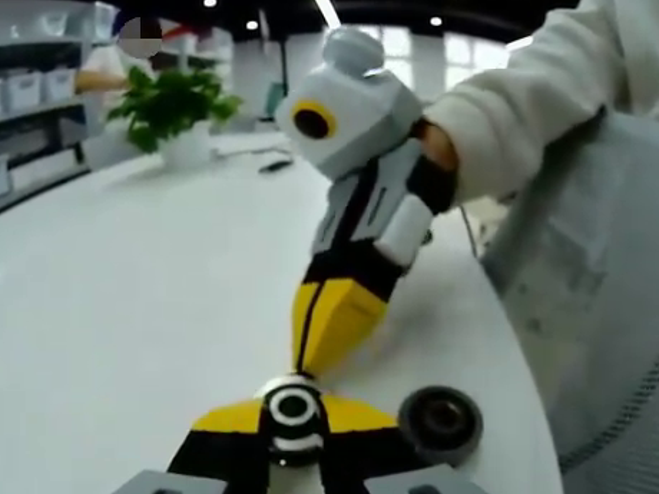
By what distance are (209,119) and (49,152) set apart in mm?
2342

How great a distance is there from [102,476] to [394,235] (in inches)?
7.19

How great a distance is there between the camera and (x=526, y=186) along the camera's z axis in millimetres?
259

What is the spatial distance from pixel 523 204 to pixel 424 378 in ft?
0.688

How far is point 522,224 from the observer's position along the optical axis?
0.259 metres

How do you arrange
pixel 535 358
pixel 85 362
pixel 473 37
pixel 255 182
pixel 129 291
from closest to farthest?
pixel 85 362
pixel 535 358
pixel 129 291
pixel 255 182
pixel 473 37

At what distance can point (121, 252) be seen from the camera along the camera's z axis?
0.289m

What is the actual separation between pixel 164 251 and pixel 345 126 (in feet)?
0.790

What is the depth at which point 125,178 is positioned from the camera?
72.9cm

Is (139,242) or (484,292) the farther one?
(139,242)

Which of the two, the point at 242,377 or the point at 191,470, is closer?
the point at 191,470

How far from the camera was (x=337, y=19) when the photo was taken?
13.362 feet

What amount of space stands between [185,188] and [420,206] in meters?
0.521

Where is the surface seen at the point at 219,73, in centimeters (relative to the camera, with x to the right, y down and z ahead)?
(-150.3, -256.9, 373.5)

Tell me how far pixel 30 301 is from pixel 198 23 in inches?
186.02

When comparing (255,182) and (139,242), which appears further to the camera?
(255,182)

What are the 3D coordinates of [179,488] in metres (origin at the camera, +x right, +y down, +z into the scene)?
(-0.032, 0.056, 0.047)

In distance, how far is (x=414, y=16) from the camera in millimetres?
3922

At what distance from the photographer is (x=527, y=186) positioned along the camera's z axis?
257mm

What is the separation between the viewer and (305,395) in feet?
0.405

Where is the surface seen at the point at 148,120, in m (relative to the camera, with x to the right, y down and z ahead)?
(-0.434, -0.321, 0.610)

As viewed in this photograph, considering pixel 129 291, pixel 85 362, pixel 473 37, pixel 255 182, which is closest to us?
pixel 85 362

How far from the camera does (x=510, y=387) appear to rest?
14.5 centimetres
